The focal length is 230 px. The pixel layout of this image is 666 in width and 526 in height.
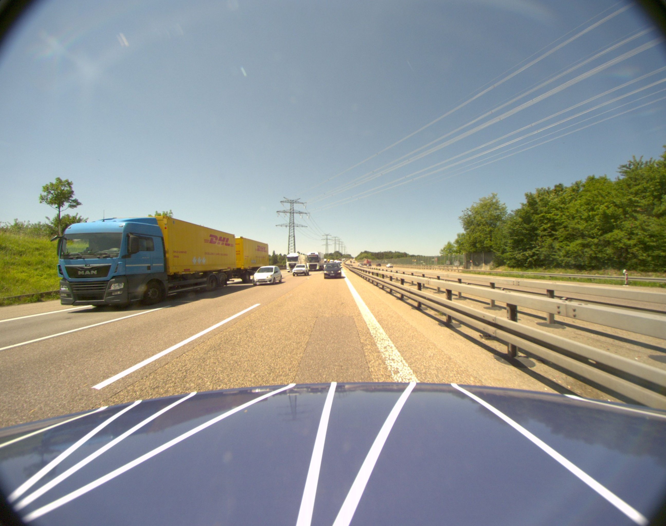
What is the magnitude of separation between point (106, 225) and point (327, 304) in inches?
357

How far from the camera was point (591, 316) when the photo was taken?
15.7ft

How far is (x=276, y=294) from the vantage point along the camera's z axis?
13.0 m

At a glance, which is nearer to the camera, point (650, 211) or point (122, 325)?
point (122, 325)

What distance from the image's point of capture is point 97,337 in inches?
230

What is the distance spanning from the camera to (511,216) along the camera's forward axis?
1343 inches

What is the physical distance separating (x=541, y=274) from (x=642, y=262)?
7201 millimetres

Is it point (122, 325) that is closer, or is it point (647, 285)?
point (122, 325)

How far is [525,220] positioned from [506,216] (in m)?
9.89

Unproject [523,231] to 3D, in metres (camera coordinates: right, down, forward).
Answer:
(25.77, -4.61, 31.92)

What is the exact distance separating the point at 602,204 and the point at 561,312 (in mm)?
31594

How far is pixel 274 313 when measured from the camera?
800 centimetres

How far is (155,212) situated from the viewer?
24.4m

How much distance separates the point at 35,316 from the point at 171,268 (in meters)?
4.65

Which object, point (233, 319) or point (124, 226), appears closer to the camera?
point (233, 319)

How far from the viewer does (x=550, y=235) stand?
108ft

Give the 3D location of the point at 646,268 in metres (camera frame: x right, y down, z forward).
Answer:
(28.79, 0.25, 21.59)

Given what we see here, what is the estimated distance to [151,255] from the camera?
390 inches

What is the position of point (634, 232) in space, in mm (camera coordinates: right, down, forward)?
(28211, -3135, 21953)

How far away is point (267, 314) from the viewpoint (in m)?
7.82

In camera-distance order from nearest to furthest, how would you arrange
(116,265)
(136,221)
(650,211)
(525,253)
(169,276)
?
(116,265), (136,221), (169,276), (650,211), (525,253)

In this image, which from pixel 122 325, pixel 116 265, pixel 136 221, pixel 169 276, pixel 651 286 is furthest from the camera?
pixel 651 286

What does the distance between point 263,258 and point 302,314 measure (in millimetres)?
18550
